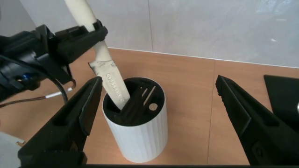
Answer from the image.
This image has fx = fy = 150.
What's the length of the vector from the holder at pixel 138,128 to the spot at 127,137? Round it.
4 cm
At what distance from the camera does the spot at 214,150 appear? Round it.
Roughly 45 cm.
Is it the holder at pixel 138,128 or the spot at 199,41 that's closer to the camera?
The holder at pixel 138,128 is closer.
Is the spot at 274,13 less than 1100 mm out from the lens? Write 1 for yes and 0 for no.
1
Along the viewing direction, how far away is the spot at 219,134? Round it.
Depth: 49 cm.
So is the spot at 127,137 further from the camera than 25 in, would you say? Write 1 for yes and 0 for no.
0
